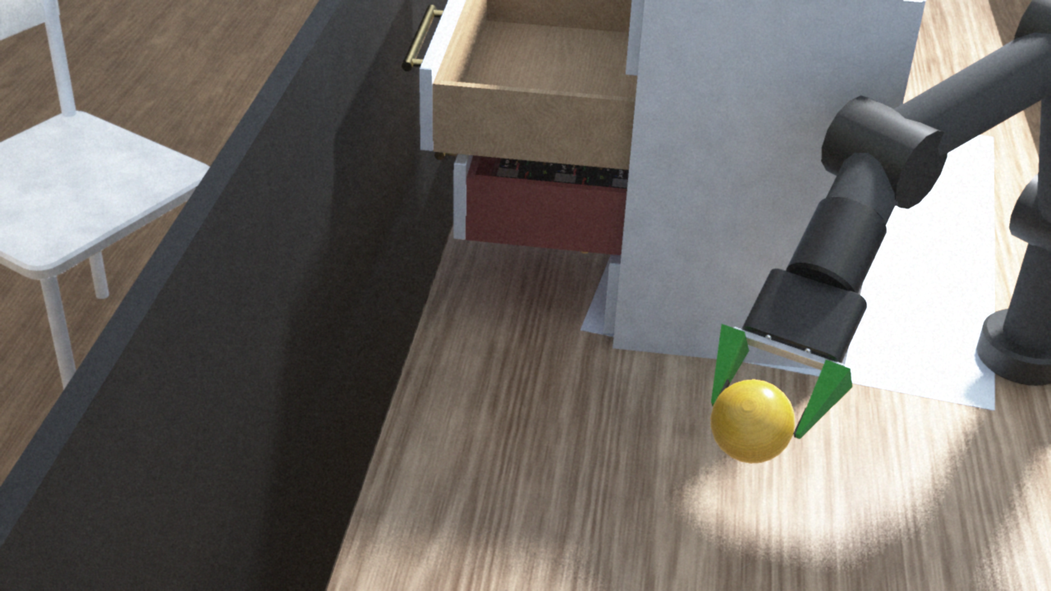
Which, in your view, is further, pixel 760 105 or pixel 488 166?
pixel 488 166

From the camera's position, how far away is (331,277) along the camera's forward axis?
1343 mm

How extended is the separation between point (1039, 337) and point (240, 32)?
322.9cm

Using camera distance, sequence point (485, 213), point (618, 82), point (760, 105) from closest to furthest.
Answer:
point (760, 105) < point (485, 213) < point (618, 82)

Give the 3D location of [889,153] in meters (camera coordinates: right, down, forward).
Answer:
(0.303, -0.118, 1.132)

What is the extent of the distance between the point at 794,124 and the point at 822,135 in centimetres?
2.8

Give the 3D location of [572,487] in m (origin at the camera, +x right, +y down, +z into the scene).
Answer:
(0.044, 0.178, 1.259)

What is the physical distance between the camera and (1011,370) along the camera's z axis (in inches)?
54.98

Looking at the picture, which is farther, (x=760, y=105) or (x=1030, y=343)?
(x=1030, y=343)

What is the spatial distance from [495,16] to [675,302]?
1.383 ft

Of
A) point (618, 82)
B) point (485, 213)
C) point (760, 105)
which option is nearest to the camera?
point (760, 105)

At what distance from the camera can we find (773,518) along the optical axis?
1.237 meters

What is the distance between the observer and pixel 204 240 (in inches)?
37.74

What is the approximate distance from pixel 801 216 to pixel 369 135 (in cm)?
46.0

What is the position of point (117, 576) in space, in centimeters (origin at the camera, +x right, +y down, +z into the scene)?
(-26.0, 17.9, 86.6)

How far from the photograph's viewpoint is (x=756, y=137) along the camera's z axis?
4.149 feet

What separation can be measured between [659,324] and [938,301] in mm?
343

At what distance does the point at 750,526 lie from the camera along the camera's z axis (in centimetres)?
122.7

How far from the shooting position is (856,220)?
1.114 meters

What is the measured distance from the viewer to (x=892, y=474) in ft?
4.228

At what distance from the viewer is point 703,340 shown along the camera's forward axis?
140.8cm

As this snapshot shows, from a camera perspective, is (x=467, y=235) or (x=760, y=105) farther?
(x=467, y=235)

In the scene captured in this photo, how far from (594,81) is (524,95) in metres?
0.194
